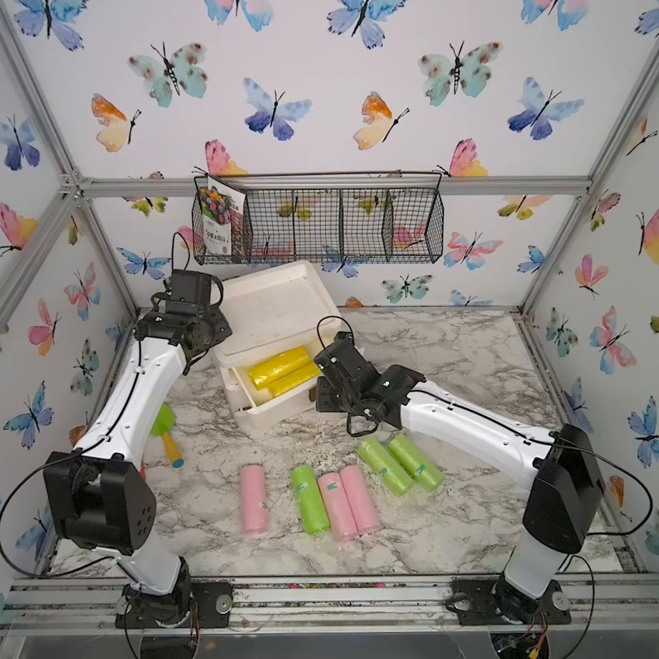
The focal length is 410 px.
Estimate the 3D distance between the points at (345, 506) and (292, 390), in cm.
26.5
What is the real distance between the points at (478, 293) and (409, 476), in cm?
63.3
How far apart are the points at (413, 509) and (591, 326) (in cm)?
60.6
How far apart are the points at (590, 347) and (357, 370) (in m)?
0.703
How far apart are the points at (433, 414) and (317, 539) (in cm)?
43.9
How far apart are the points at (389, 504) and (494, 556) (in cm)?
21.7
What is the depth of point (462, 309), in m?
1.256
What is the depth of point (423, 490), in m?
0.886
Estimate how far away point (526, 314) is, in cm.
125.1
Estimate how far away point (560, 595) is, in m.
0.754
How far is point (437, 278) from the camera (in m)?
1.188
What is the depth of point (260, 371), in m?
0.843
